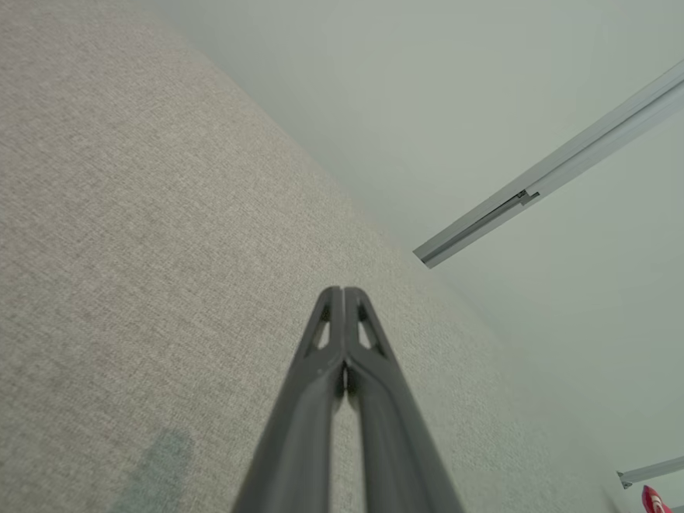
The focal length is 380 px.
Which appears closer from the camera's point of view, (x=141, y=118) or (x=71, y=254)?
(x=71, y=254)

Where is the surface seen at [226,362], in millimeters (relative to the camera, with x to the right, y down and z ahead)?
(-55, 51, 182)

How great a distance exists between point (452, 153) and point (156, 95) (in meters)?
0.52

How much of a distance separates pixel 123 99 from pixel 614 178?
29.50 inches

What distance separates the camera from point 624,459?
1.05 metres

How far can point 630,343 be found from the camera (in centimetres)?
83.9

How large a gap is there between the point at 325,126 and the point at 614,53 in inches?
18.10

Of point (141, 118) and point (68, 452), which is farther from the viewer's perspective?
point (141, 118)

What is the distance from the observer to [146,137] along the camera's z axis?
0.780 ft

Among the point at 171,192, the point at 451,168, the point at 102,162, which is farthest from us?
the point at 451,168

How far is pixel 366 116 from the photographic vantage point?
0.66 meters

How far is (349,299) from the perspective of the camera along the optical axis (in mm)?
98

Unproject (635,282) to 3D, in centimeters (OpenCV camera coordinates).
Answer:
(60.9, 5.3, 75.7)

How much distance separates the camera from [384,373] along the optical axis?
73 millimetres

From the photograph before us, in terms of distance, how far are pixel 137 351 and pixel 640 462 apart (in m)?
1.45

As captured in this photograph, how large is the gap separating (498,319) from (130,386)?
0.85 m

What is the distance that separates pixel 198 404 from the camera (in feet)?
0.53

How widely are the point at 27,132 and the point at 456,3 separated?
577 mm

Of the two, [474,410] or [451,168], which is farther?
[451,168]

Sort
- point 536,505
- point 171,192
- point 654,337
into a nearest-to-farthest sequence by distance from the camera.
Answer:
point 171,192
point 536,505
point 654,337

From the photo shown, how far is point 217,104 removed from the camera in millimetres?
330

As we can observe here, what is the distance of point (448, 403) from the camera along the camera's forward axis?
29.4 cm

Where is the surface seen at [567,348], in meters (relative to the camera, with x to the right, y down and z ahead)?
(0.536, 0.217, 0.872)
